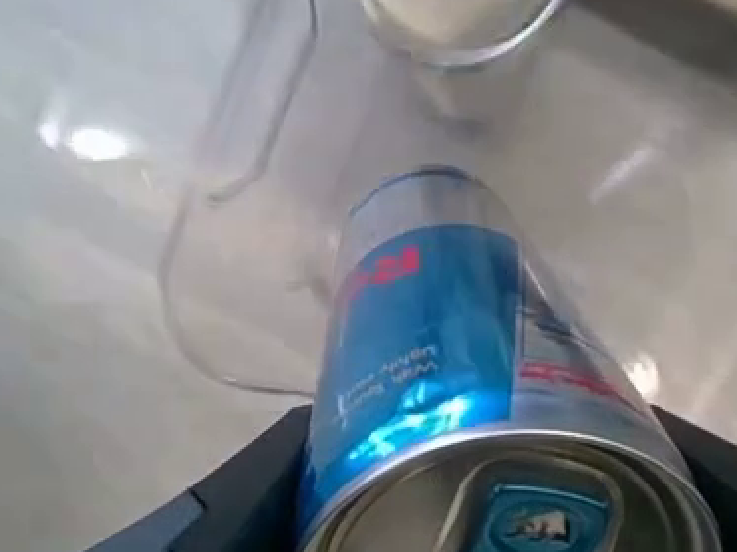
Is the robot's tool lined up with the can @ [461, 16], allowing 0.04 meters of error? Write 1 for yes and 0 for no.
0
how far forward along the tool axis is the can @ [461, 16] relative to the finger tips
~0.208 meters
